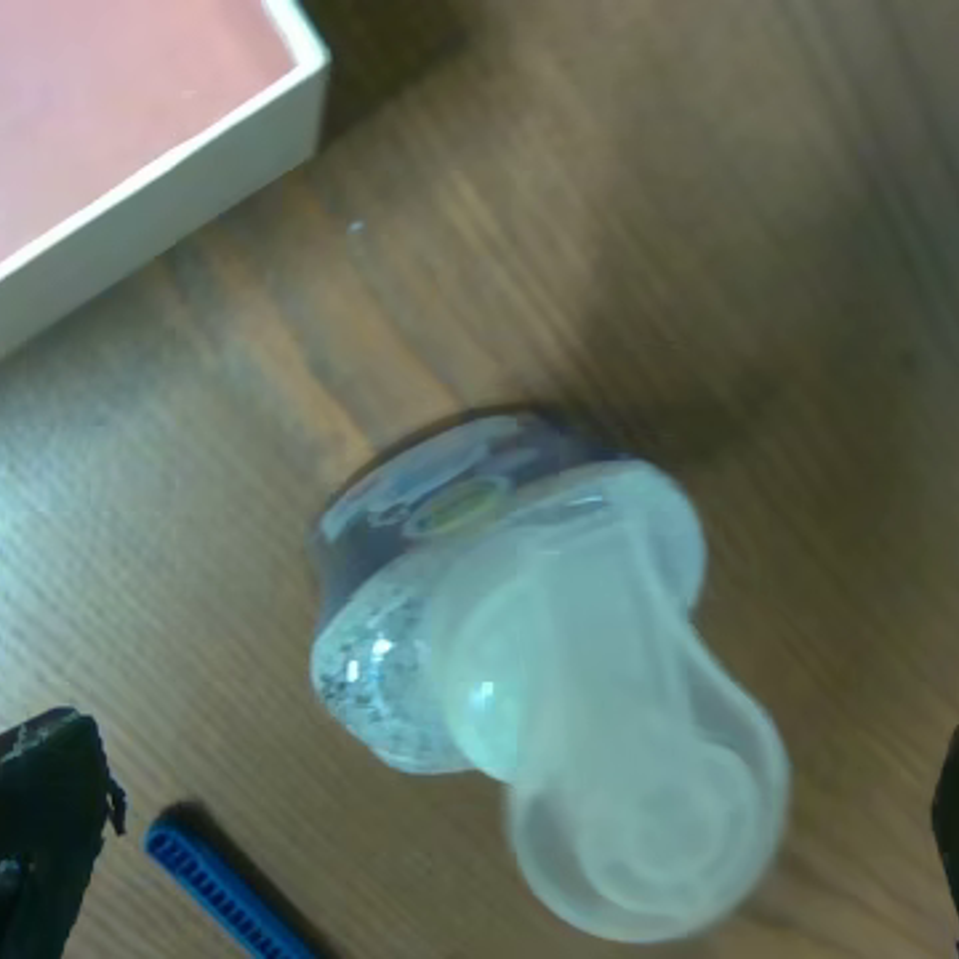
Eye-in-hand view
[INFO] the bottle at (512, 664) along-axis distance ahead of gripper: 0.029 m.
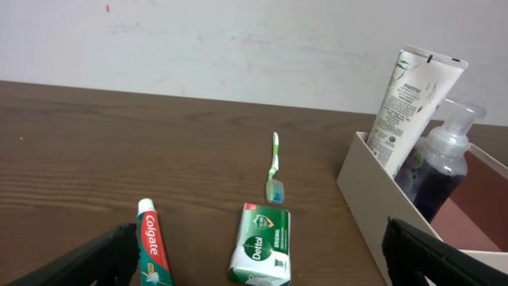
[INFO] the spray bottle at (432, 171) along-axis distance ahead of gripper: 0.183 m.
